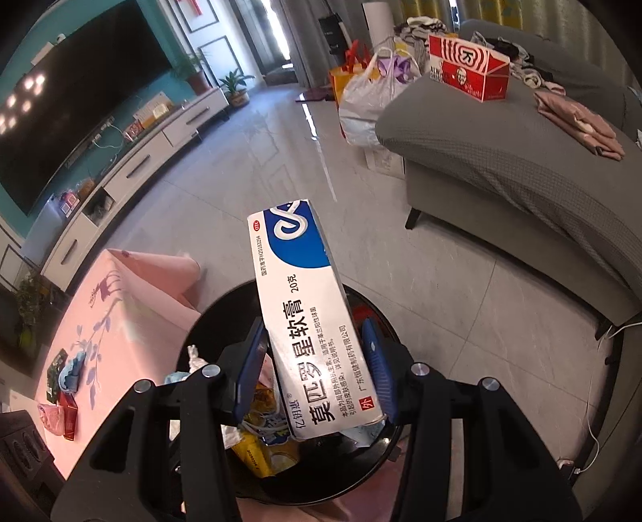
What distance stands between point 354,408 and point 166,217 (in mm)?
1418

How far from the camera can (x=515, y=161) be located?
0.287m

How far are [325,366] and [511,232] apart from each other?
558 mm

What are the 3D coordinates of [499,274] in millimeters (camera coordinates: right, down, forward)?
(512, 40, 563)

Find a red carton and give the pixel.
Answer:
(470,68)

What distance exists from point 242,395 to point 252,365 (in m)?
0.017

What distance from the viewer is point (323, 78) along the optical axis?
159.8 centimetres

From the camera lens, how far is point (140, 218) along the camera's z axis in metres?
1.313

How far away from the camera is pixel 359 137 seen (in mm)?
763

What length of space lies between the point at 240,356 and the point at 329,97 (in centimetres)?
179.8

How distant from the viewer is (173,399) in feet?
0.205

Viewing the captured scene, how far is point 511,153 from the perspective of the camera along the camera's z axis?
0.944ft

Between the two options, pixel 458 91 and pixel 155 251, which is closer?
pixel 458 91

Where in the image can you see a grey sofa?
[522,161]

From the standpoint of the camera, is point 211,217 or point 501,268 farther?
point 211,217

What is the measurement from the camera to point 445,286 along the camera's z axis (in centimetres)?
60.0

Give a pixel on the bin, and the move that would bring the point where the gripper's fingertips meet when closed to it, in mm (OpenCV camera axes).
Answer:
[225,313], offset (-101, 20, 120)

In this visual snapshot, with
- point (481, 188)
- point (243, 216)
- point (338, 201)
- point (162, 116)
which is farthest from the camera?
point (162, 116)

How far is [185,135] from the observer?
1.526 meters

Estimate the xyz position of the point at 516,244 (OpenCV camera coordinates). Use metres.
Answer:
(0.465, -0.038, 0.445)
